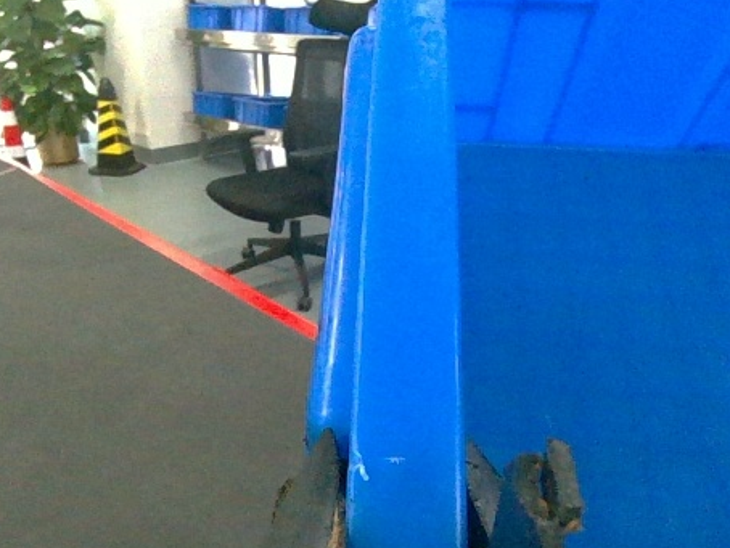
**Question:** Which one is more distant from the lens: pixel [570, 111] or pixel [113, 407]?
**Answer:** pixel [113, 407]

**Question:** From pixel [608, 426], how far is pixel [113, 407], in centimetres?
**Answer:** about 48.8cm

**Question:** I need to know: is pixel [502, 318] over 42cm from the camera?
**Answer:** nope

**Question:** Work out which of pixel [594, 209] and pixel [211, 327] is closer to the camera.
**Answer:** pixel [594, 209]

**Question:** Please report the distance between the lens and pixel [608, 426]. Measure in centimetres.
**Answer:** about 25.0cm

